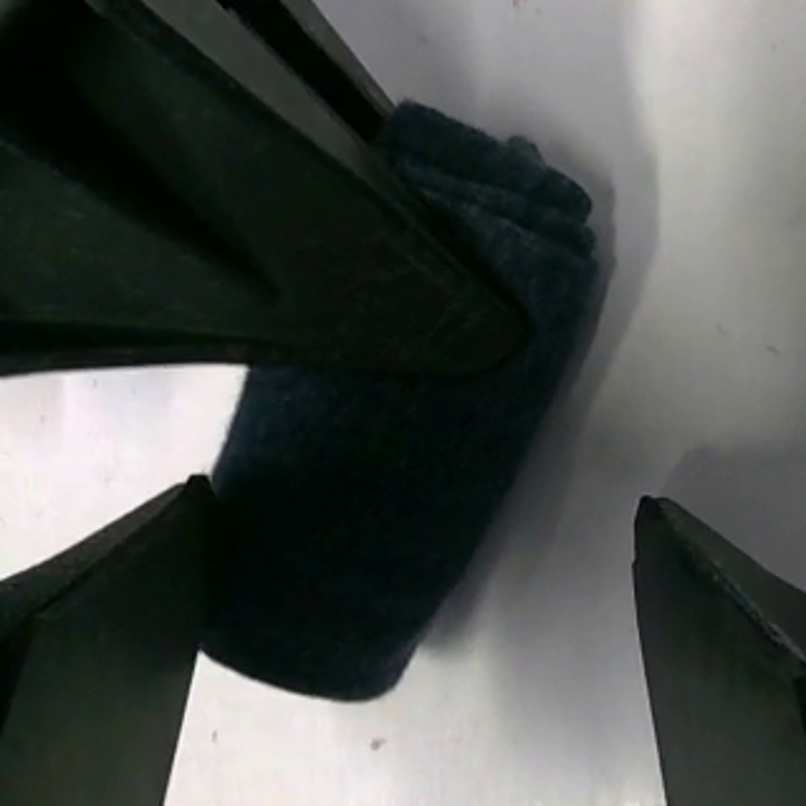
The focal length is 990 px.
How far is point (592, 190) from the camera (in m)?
0.162
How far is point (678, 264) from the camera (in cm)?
15.2
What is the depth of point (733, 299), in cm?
14.7
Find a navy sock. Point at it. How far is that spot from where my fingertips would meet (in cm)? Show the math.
Where the fingertips would meet: at (424, 513), depth ≈ 14.9 cm
Navy sock: at (362, 488), depth ≈ 15.0 cm
Ahead = object depth - fingertip depth = 15.0 - 14.9 = 0.1 cm
Right of the fingertips ≈ -0.9 cm
Down from the fingertips ≈ -0.4 cm
Total distance = √(ahead² + right² + down²) = √(0.1² + (-0.9)² + (-0.4)²) = 1.0 cm
